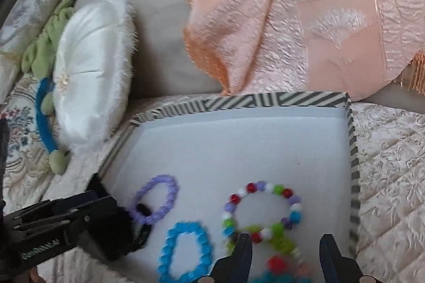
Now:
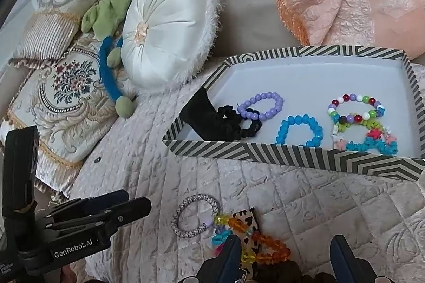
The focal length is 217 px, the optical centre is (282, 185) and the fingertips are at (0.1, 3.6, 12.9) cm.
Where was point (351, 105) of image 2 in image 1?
[256, 201]
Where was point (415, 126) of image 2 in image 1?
[345, 237]
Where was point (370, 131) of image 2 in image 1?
[272, 260]
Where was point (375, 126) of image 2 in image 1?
[282, 248]
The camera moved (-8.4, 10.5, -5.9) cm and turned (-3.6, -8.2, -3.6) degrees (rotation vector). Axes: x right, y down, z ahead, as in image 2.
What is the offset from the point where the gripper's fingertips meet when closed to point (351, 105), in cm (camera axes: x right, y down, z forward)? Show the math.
In image 1: (256, 201)
Lens distortion: too large to triangulate
Depth by eye ≈ 25.6 cm
Right of the camera ≈ 8.9 cm
Down from the camera ≈ -10.4 cm
Offset = (right, down, depth) - fingertips = (8.9, -10.4, 25.6) - (0.1, 3.6, 12.9) = (8.8, -14.0, 12.7) cm
Is that point where the fingertips would close? no
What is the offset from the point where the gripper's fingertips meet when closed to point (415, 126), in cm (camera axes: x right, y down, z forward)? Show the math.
In image 1: (345, 237)
Lens distortion: too large to triangulate
Depth by eye ≈ 20.5 cm
Right of the camera ≈ 15.0 cm
Down from the camera ≈ -6.7 cm
Offset = (right, down, depth) - fingertips = (15.0, -6.7, 20.5) - (0.1, 3.6, 12.9) = (14.9, -10.3, 7.6) cm
Is that point where the fingertips would close? no
